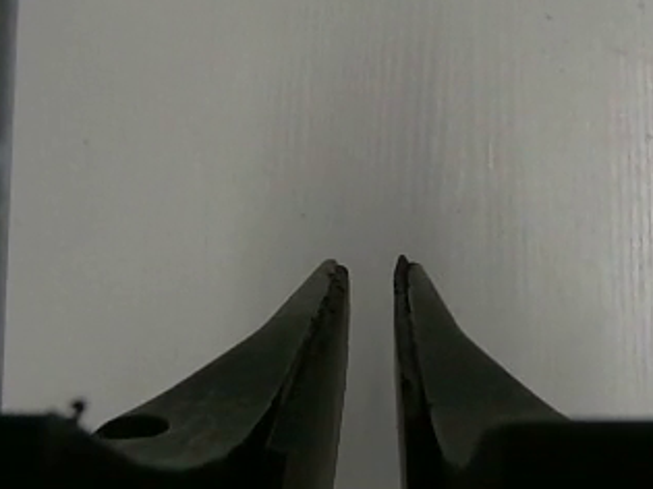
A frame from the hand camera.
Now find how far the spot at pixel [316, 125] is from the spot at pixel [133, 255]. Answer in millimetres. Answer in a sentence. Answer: The distance of the spot at pixel [133, 255] from the spot at pixel [316, 125] is about 95 millimetres.
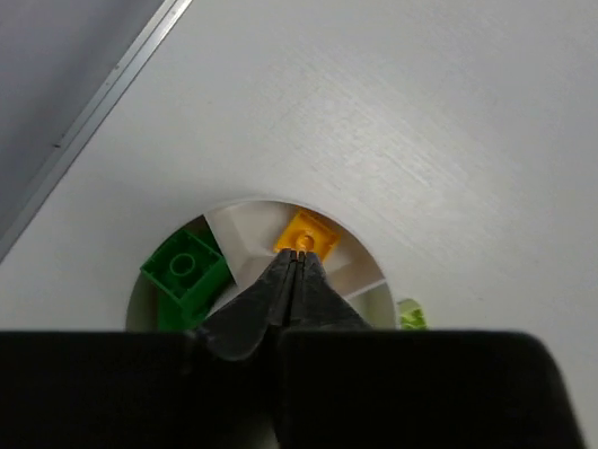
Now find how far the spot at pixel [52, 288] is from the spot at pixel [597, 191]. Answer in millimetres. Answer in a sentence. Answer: The distance of the spot at pixel [597, 191] from the spot at pixel [52, 288] is about 419 millimetres.
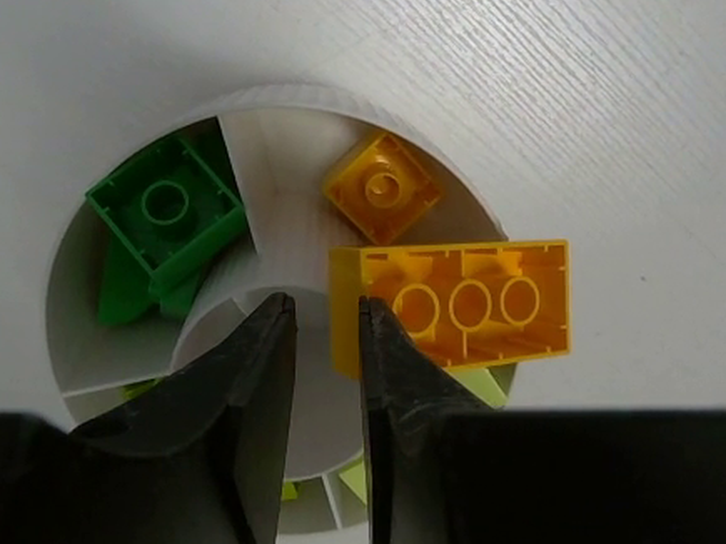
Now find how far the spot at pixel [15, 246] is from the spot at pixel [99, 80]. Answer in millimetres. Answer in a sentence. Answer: The distance of the spot at pixel [99, 80] from the spot at pixel [15, 246] is about 83 millimetres.
